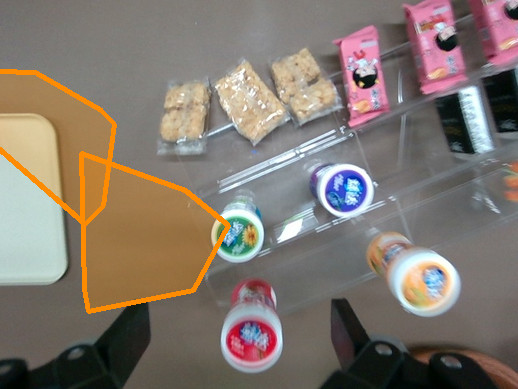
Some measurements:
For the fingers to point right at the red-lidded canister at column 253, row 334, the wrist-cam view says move down.
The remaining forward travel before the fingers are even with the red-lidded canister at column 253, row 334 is 11.0 cm.
